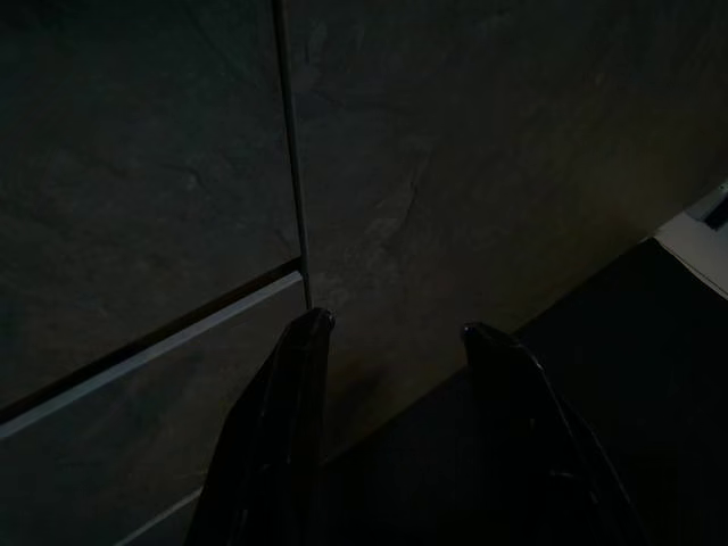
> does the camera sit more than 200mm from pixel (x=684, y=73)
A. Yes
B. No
A
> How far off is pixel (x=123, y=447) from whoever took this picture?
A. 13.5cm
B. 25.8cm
B
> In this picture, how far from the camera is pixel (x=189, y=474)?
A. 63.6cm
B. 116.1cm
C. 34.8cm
C
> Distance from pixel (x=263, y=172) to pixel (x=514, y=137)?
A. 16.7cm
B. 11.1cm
A
